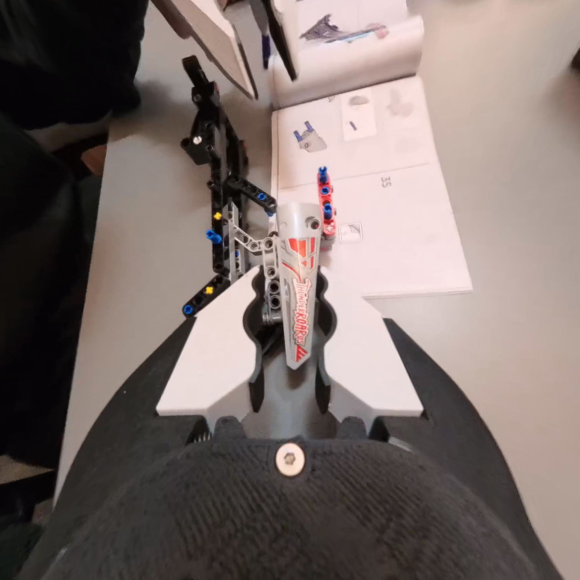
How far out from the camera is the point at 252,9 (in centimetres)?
16.6

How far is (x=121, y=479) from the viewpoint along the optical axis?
1.96 inches

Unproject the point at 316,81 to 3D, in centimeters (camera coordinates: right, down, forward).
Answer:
(2.3, -18.3, 21.3)

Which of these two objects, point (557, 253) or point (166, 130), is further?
point (166, 130)

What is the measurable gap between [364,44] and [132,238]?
259 mm

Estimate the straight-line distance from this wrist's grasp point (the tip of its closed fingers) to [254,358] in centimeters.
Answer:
8.5

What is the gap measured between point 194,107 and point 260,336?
282mm

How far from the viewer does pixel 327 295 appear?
10.5 cm

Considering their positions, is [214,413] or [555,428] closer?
[214,413]

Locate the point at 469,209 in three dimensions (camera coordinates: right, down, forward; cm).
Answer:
(11.8, -5.3, 16.0)

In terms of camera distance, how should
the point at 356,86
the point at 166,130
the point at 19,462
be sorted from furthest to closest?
the point at 19,462 > the point at 166,130 > the point at 356,86

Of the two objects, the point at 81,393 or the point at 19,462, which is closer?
the point at 81,393

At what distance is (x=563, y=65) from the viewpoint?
0.587 ft

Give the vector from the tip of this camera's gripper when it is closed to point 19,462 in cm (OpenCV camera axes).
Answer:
(-34.5, 23.5, 15.8)

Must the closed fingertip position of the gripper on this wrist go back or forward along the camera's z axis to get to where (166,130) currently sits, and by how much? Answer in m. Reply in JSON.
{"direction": "forward", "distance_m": 0.124}

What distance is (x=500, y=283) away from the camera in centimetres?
14.1

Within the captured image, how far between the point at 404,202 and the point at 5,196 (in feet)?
1.184

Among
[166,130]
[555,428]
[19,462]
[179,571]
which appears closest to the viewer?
[179,571]

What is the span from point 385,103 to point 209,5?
148 mm

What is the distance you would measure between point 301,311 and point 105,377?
0.168 meters

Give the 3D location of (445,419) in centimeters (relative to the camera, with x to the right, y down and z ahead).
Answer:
(3.9, 3.2, 6.1)

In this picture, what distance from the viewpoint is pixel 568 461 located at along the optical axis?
11.0 centimetres

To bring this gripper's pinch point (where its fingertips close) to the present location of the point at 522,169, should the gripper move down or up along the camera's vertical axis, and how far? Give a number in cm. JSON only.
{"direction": "up", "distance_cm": 6.5}

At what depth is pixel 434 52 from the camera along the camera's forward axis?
21.5 centimetres

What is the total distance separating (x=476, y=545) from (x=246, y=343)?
0.066 m

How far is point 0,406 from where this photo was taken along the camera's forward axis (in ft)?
0.755

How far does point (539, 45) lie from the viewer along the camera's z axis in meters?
0.190
